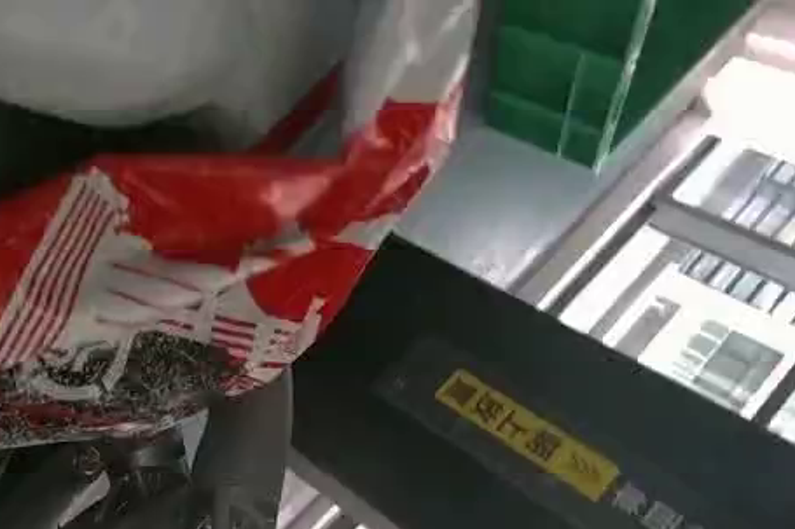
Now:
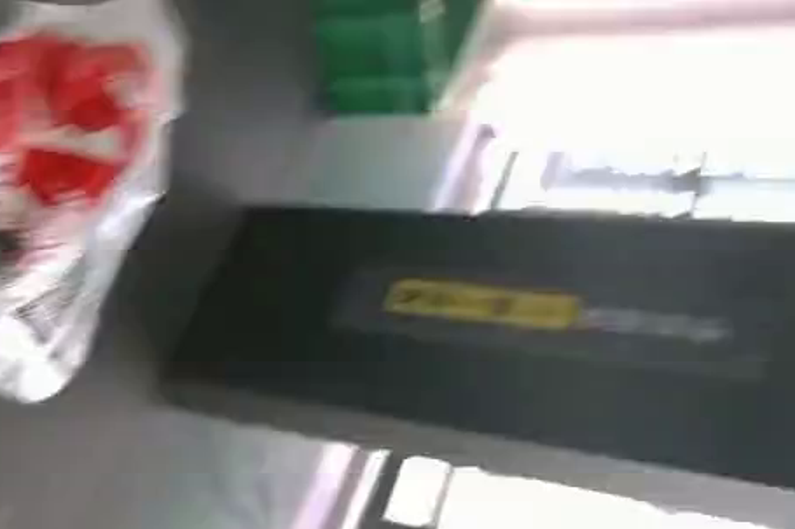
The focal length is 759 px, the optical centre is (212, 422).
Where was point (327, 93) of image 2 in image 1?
[487, 99]
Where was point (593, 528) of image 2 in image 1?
out of view
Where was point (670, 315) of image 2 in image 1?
out of view
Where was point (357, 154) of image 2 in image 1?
[503, 165]
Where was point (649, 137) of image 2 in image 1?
out of view
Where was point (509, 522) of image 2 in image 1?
hidden
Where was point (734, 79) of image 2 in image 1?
out of view
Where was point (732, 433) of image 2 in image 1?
out of view
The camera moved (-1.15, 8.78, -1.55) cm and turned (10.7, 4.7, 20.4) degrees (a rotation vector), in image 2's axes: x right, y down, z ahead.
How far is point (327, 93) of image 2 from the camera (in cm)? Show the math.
Match in image 1: (487, 99)
Lens distortion: small
Corrected for the turn = (487, 99) rotated by (-10.7, -4.7, -20.4) degrees = (310, 201)
Disparity in y = 201 - 93 = 108 px
Pixels from centre = 201 - 422 = -221 px
Depth = (focal length * move down - pixels from centre * move ahead) / disparity = (759 * 8.78 - (-221) * (-1.55)) / 108 = (6664.02 - 342.55) / 108 = 6321.47 / 108 = 58.5 cm
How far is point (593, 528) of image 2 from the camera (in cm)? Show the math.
Match in image 1: out of view, so can't triangulate
Estimated depth ≈ 264.3 cm
